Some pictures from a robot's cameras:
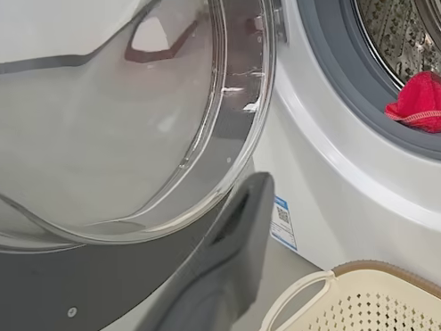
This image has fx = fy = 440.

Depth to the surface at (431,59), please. 69.3 cm
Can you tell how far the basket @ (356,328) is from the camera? 57.4 cm
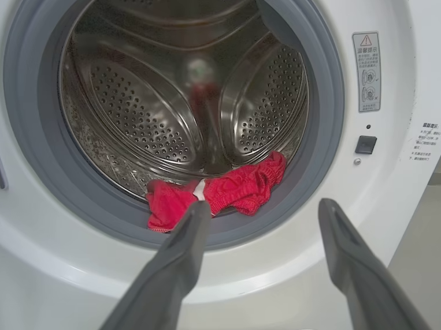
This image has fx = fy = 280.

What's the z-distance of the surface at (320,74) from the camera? 27.3 cm
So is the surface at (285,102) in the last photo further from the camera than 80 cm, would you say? no
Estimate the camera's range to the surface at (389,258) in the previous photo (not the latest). 53.0 cm
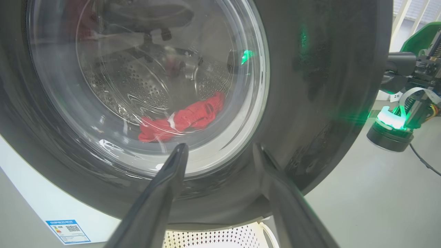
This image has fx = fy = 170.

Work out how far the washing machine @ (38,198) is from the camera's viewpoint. 32.5 cm
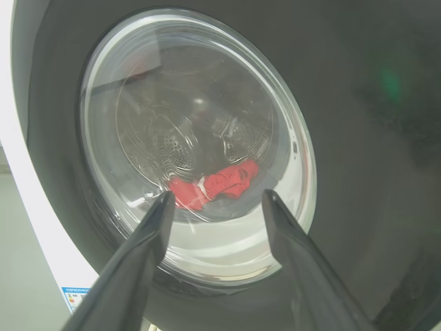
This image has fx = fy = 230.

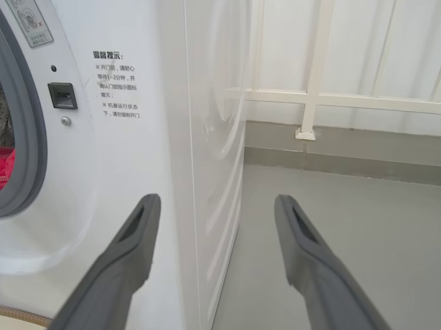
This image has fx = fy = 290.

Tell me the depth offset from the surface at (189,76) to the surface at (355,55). 81.8 cm
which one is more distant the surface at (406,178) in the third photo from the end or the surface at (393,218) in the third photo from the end the surface at (406,178) in the third photo from the end
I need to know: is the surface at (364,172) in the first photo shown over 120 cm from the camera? no
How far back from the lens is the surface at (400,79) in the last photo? 106.3 cm
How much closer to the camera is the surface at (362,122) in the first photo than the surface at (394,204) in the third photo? 14.1 cm
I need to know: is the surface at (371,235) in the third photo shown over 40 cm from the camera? yes
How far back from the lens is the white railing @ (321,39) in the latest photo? 98.6 cm
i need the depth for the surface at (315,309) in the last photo 7.2 cm
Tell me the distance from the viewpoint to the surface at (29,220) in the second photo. 34.1 cm
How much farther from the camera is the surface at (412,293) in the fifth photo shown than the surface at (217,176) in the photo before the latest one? 16.8 cm
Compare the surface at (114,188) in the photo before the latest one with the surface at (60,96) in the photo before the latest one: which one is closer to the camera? the surface at (60,96) in the photo before the latest one
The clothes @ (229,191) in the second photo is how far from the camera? 39.8 cm
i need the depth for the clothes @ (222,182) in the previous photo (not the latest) 44.7 cm
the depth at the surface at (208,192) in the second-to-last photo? 45.1 cm
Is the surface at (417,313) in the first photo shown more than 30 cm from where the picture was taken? yes
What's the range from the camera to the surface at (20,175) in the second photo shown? 31.7 cm
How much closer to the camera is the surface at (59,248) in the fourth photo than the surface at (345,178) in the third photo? 34.2 cm
